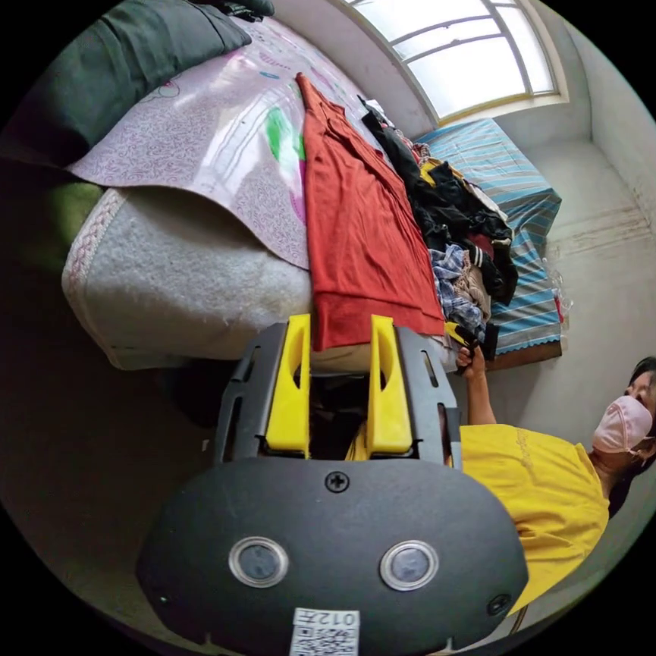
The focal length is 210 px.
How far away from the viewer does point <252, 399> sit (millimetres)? ~75 mm
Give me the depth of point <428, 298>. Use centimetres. ~60.9 cm
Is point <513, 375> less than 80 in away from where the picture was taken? Yes
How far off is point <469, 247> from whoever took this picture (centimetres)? ~93.1 cm
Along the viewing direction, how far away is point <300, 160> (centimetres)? ~27.6 cm
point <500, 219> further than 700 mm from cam Yes
